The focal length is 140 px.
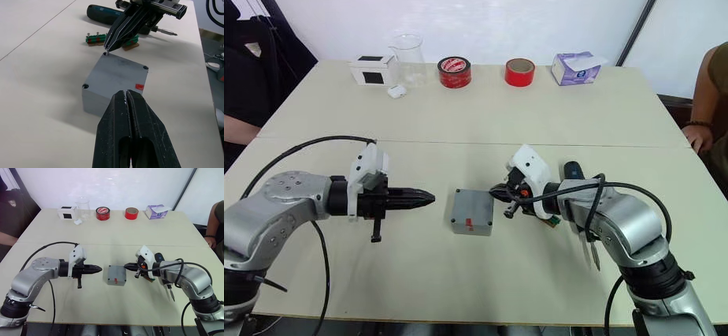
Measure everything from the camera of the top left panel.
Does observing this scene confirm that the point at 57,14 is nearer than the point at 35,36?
No

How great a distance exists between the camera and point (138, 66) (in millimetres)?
193

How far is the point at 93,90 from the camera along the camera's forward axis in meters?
0.159

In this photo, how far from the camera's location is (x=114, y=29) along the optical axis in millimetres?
182

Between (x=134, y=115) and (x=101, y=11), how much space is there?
1.094 ft

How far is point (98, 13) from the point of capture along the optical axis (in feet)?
1.102

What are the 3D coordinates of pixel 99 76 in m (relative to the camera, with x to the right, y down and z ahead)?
(-0.016, -0.009, 0.172)

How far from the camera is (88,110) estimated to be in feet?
0.636

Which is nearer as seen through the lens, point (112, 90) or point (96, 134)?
point (96, 134)

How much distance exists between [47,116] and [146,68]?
154 millimetres

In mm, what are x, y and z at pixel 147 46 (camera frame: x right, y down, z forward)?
(85, -89, 324)

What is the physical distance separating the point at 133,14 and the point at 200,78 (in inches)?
8.00

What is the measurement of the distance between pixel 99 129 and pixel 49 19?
0.367m

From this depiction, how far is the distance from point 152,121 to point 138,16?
0.520 feet

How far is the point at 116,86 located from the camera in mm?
167

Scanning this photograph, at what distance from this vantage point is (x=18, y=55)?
10.07 inches

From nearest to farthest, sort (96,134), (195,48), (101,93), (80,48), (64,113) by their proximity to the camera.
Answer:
(96,134)
(101,93)
(64,113)
(80,48)
(195,48)

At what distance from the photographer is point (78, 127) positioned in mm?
184

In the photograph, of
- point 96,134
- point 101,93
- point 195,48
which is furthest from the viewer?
point 195,48

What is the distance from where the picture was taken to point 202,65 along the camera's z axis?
0.313 metres

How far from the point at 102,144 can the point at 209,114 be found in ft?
0.804

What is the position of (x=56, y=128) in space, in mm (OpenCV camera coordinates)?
(-73, 59, 180)

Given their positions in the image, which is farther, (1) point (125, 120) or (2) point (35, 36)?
(2) point (35, 36)
